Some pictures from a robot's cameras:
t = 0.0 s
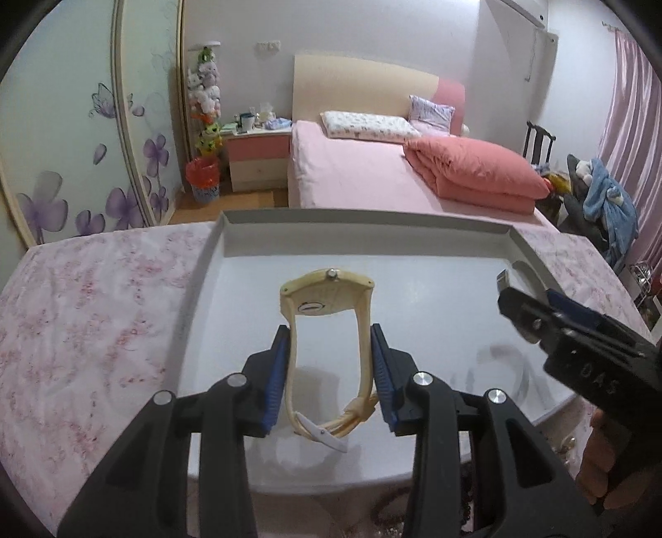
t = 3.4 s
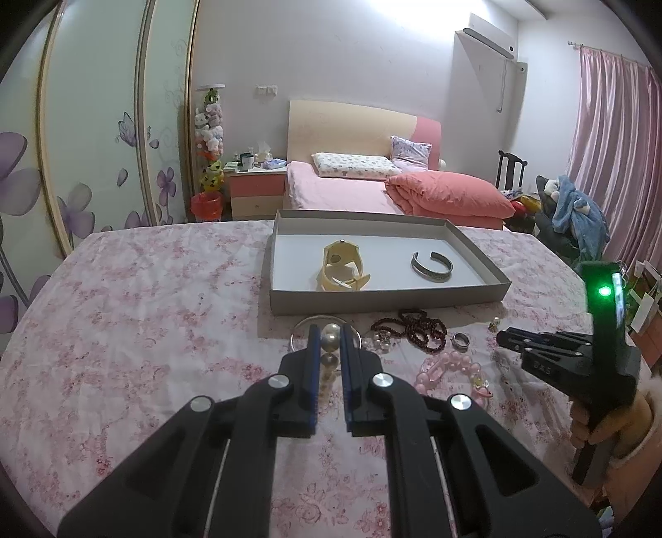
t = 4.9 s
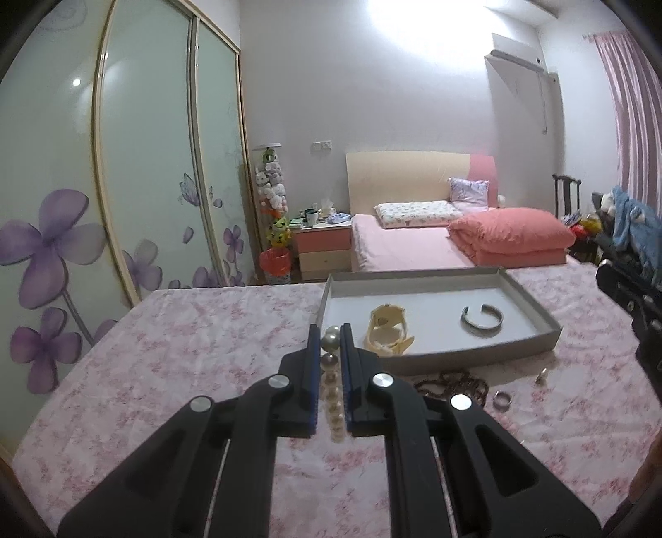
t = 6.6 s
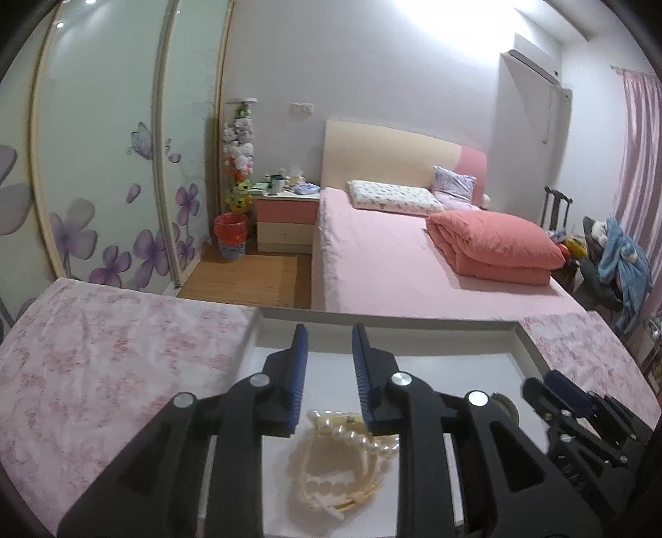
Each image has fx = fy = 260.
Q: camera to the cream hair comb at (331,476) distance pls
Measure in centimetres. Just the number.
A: 13.8
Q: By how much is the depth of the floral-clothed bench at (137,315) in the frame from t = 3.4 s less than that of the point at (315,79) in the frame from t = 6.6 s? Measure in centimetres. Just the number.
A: 135.5
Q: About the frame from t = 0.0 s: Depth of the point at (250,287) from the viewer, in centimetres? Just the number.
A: 19.8
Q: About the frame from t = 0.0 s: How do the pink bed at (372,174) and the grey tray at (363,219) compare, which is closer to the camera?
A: grey tray
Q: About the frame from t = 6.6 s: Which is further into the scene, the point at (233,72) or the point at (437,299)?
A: point at (233,72)
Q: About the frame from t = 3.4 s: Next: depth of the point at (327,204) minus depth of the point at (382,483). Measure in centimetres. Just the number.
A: 122.9
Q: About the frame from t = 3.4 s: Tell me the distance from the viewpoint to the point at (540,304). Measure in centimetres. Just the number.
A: 32.0
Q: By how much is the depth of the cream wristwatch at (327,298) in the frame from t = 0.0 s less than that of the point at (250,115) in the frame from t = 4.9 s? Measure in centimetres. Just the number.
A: 182.5
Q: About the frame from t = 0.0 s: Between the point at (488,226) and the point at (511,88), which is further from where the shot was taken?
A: point at (511,88)
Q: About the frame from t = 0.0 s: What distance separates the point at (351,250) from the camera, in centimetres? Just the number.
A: 23.6
